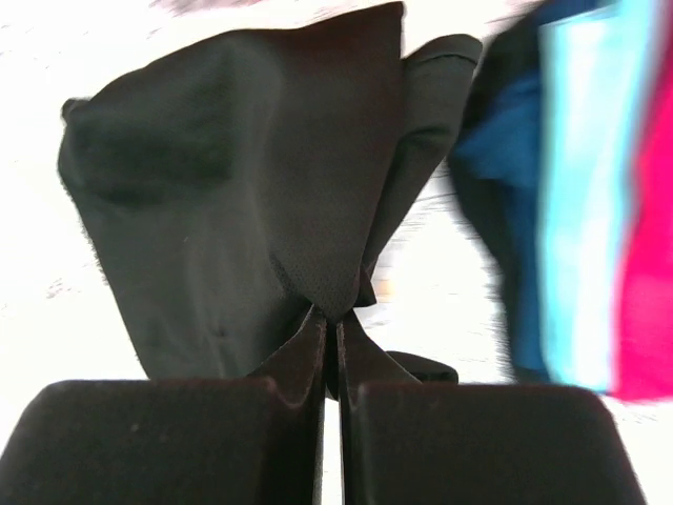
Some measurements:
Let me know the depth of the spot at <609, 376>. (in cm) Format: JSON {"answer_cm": 21.4}
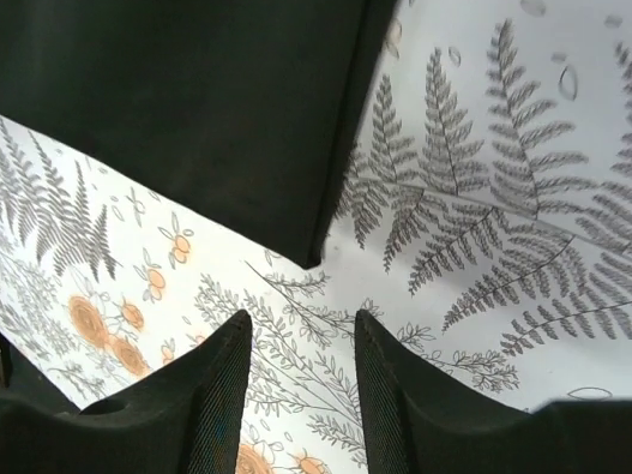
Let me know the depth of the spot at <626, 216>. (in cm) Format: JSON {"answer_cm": 13.2}
